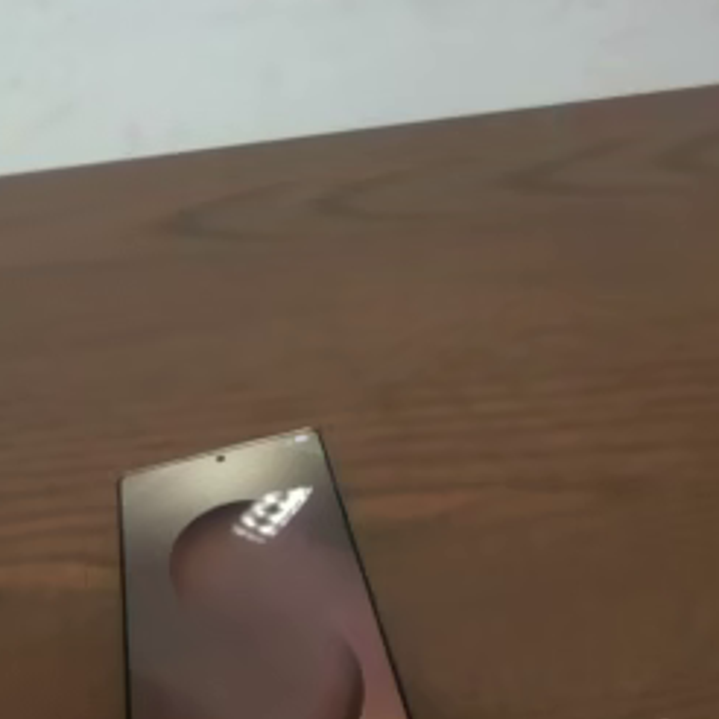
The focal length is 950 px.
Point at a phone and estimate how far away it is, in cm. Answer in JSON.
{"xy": [264, 697], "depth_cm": 26.5}
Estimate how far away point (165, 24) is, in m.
0.58
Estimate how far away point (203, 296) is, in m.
0.47
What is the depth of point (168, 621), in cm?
29.0
